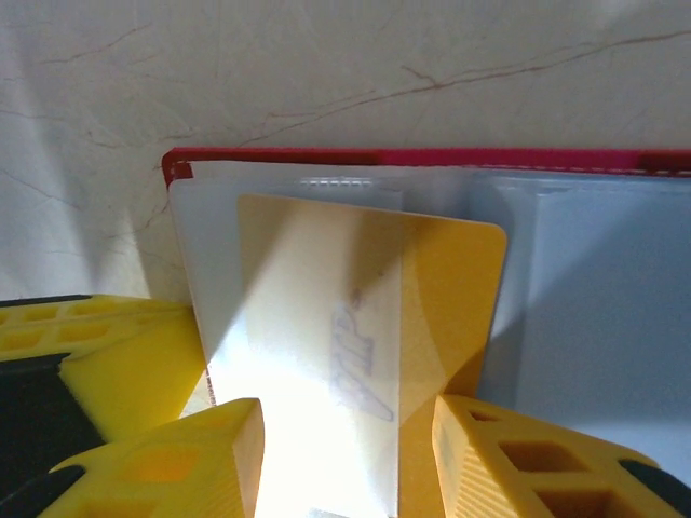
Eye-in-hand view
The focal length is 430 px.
### Tell me the distance from the viewpoint to the gold-tan credit card at (362,313). Reply in plain English.
9.0cm, roughly.

### Tell me the distance from the viewpoint to the spot at (221,209). Reply in plain English.
9.4cm, roughly.

### Tell me the distance from the viewpoint to the spot at (423,418). Reply in plain English.
9.5cm, roughly.

